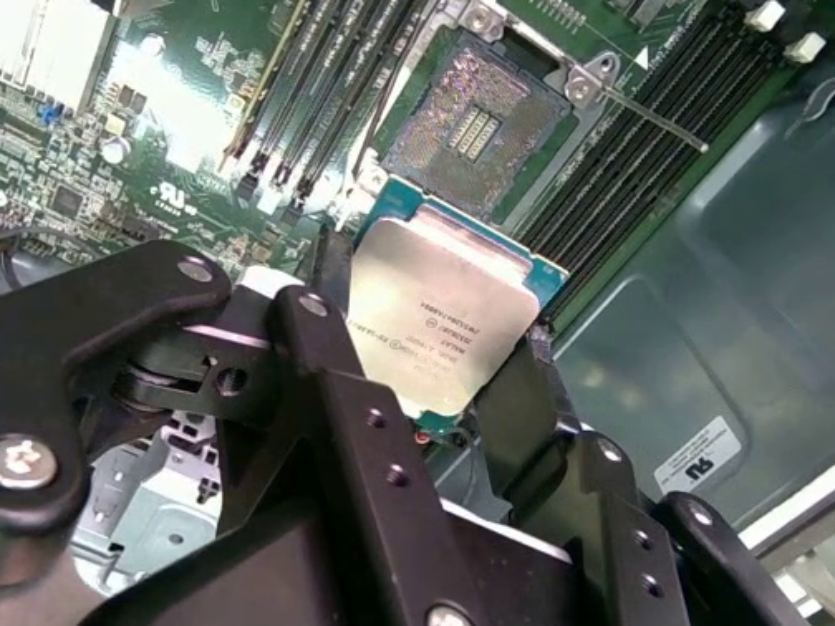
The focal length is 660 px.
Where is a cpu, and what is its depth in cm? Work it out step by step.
Position in the image: (444, 313)
Edge pixels: (358, 245), (508, 358)
Size in pixels = √((508 - 358)² + (358 - 245)²) = 188 px
Physical size ≈ 4.3 cm
Depth = focal length · physical size / size in pixels = 660 · 4.3 / 188 = 15.1 cm
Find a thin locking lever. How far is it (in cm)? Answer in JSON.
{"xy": [671, 128], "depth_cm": 25.4}
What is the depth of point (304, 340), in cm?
9.9
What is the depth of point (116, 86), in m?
0.252
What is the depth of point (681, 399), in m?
0.226
